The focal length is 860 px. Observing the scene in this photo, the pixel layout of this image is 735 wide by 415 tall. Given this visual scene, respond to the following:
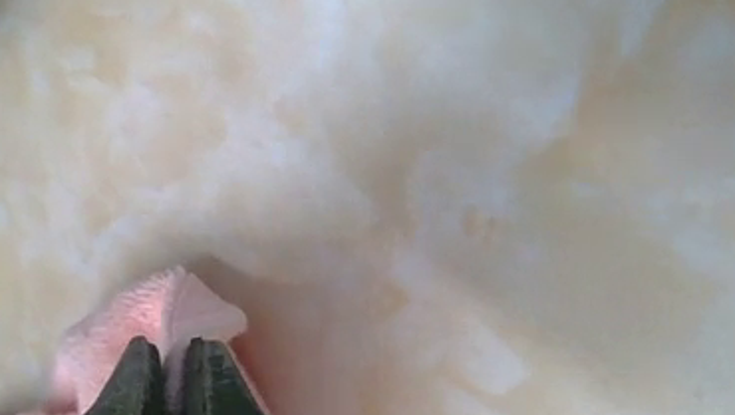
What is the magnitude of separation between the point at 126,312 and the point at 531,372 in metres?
0.102

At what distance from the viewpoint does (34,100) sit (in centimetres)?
25.7

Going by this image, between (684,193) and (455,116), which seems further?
(455,116)

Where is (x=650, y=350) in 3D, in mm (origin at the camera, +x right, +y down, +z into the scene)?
(52, 27, 174)

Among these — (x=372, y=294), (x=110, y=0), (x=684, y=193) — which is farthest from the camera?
(x=110, y=0)

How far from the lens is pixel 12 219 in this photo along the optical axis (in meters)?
0.277

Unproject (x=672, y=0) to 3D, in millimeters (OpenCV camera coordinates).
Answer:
(51, -35, 159)

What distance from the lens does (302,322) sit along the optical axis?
21.8 cm

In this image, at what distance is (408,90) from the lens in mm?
189

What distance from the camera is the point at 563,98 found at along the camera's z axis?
0.172 meters

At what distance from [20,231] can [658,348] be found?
200mm

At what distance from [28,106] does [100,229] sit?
47 mm

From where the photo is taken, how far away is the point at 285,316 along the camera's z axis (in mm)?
221

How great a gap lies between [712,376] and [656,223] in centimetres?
3.0

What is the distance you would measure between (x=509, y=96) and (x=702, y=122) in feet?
0.114

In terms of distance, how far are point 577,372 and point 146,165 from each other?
0.411 feet

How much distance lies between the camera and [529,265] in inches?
7.20

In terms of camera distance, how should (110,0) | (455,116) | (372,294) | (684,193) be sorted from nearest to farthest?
(684,193)
(455,116)
(372,294)
(110,0)

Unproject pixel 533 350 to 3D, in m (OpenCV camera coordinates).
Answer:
(0.033, 0.030, 0.187)

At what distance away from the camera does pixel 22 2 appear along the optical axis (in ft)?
0.822

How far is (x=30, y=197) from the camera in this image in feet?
0.883

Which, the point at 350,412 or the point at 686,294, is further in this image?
the point at 350,412
